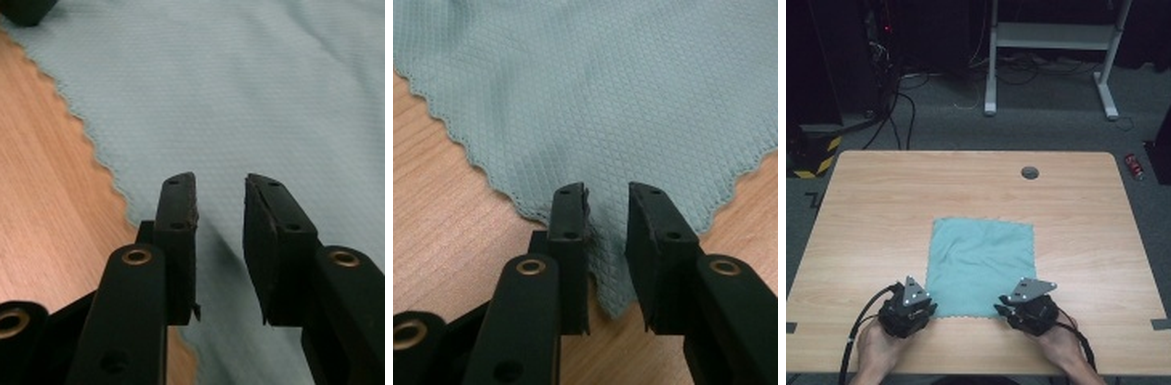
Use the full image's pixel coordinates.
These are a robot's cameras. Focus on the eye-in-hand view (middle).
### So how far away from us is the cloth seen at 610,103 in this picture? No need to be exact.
Approx. 12 cm

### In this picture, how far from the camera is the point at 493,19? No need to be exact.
Approx. 15 cm

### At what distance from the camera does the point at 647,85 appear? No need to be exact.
Approx. 13 cm

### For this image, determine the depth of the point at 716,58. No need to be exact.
Approx. 14 cm

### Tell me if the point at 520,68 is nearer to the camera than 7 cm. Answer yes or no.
No

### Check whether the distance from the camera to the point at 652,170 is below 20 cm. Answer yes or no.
Yes

